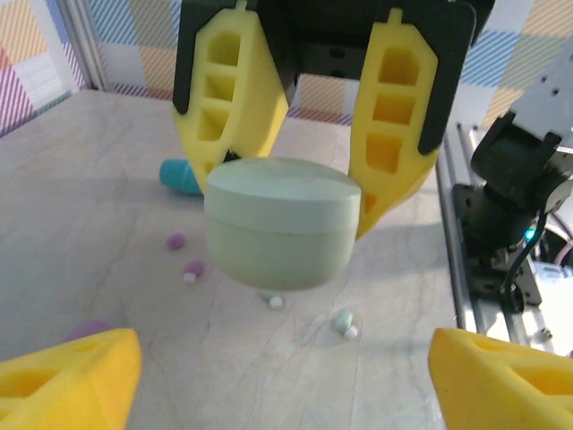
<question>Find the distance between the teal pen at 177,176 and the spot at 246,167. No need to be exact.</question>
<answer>39 centimetres</answer>
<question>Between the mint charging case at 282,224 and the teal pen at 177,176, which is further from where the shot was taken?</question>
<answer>the teal pen</answer>
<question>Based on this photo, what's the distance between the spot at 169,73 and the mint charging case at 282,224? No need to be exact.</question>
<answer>79 centimetres</answer>
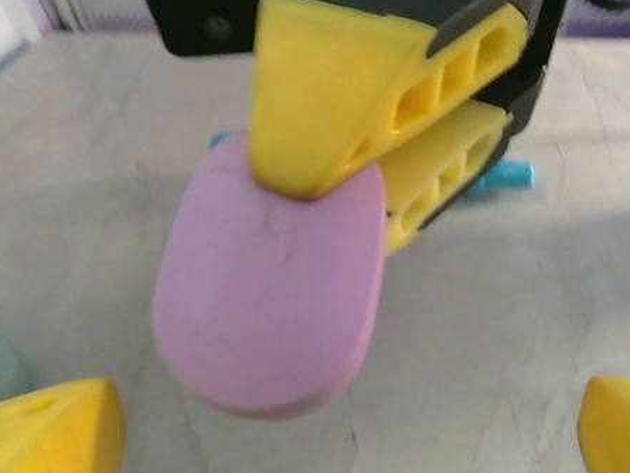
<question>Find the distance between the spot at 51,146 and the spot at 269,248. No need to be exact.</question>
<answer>48 centimetres</answer>
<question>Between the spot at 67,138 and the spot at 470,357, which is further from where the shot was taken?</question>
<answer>the spot at 67,138</answer>
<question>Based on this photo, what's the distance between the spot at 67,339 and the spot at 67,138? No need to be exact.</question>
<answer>24 centimetres</answer>
